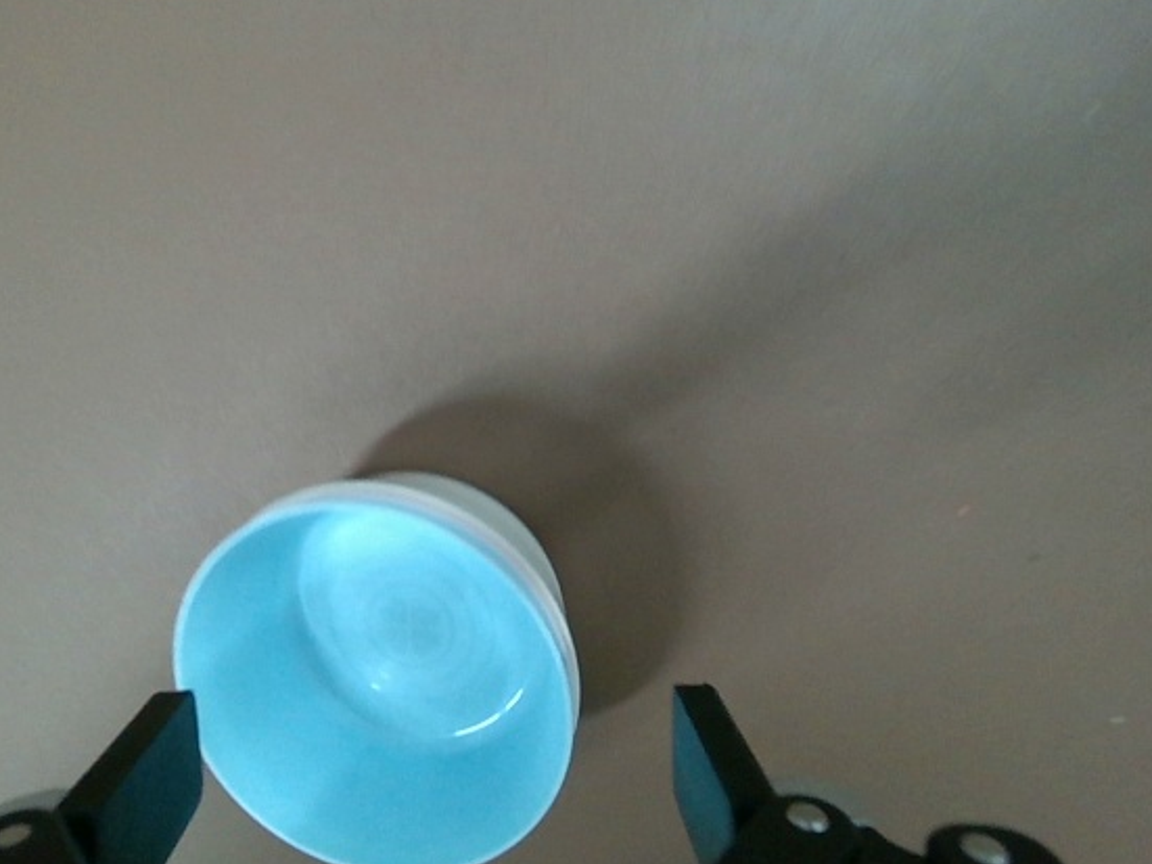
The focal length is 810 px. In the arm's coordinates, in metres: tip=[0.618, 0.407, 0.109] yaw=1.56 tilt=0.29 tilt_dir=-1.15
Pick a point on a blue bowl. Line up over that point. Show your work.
Blue bowl: pixel (375, 660)
Where the gripper would land: (513, 562)
Offset right in the image ≈ -0.050 m
Offset up in the image ≈ -0.048 m
Image right, in the arm's axes = (cos(yaw), sin(yaw)) = (cos(1.56), sin(1.56)) = (0.011, 1.000)
Image up, in the arm's axes = (-sin(yaw), cos(yaw)) = (-1.000, 0.011)
Move = offset right × image right + offset up × image up = -0.050 × (0.011, 1.000) + (-0.048) × (-1.000, 0.011) = (0.047, -0.051) m
Goal = tip + move = (0.618, 0.407) + (0.047, -0.051) = (0.665, 0.356) m
Length of the move = √(0.047² + (-0.051)²) = 0.069 m
Already lined up (within 0.02 m)? 0.069 ≥ 0.02, so no
